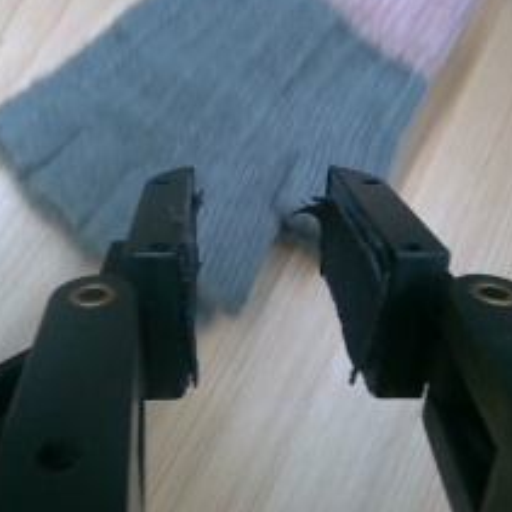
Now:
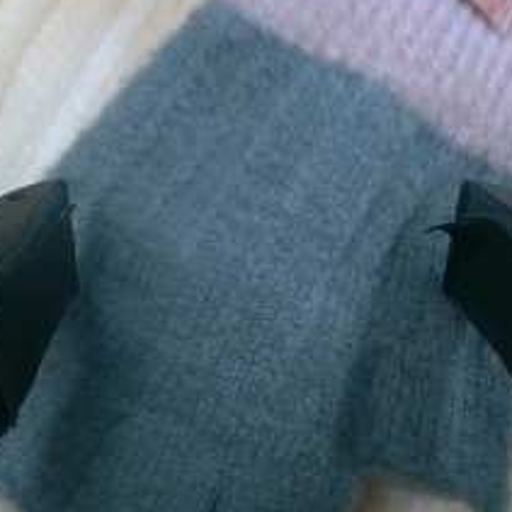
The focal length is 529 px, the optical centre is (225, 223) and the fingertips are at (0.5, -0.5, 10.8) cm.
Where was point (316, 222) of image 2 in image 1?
[268, 67]
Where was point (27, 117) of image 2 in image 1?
[89, 5]
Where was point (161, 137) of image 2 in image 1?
[179, 12]
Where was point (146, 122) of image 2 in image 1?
[171, 3]
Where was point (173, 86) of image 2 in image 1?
out of view
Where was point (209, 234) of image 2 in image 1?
[203, 66]
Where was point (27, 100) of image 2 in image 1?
out of view
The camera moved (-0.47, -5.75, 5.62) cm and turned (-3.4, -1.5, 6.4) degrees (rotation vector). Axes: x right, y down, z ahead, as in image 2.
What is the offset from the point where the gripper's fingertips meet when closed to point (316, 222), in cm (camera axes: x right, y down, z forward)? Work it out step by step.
Same point in image 1: (268, 67)
Lens distortion: small
With the camera's turn undone = (268, 67) rotated by (3.4, 1.5, -6.4) degrees = (263, 27)
Shift in y = 27 − 222 = -195 px
Pixels from centre = 27 − 223 = -196 px
Depth = (focal length × move down − pixels from centre × move ahead) / shift = (529 × (-5.75) − (-196) × 5.62) / (-195) = (-3041.75 − (-1101.52)) / (-195) = -1940.23 / (-195) = 9.9 cm
Right of the camera = (x − centre x) × depth / focal length = (316 − 225) × 9.9 / 529 = 1.7 cm
Down from the camera = (y − centre y) × depth / focal length = (222 − 223) × 9.9 / 529 = 0.0 cm
From the fingertips = (right, down, depth) − fingertips = (1.7, 0.0, 9.9) − (0.5, -0.5, 10.8) = (1.2, 0.5, -0.9) cm
If I closed now, would that point be between the fingertips? yes
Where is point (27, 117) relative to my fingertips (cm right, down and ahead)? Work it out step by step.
Same point in image 1: (89, 5)
Lens distortion: small
With the camera's turn undone = (89, 5) rotated by (3.4, 1.5, -6.4) degrees = (75, -15)
Shift in y = -15 − 117 = -132 px
Pixels from centre = -15 − 223 = -238 px
Depth = (focal length × move down − pixels from centre × move ahead) / shift = (529 × (-5.75) − (-238) × 5.62) / (-132) = (-3041.75 − (-1337.56)) / (-132) = -1704.19 / (-132) = 12.9 cm
Right of the camera = (x − centre x) × depth / focal length = (27 − 225) × 12.9 / 529 = -4.8 cm
Down from the camera = (y − centre y) × depth / focal length = (117 − 223) × 12.9 / 529 = -2.6 cm
From the fingertips = (right, down, depth) − fingertips = (-4.8, -2.6, 12.9) − (0.5, -0.5, 10.8) = (-5.3, -2.1, 2.1) cm
If I closed now, would that point be between the fingertips? no
